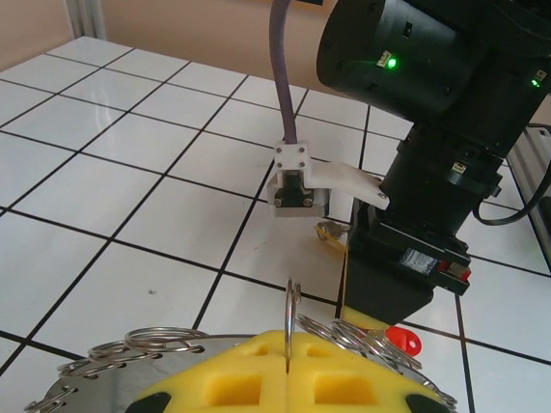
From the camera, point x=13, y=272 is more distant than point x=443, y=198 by 0.076 metres.
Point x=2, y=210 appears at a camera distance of 0.336 metres.
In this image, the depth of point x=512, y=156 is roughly 0.532 metres.
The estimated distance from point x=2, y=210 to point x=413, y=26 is 0.355 metres.
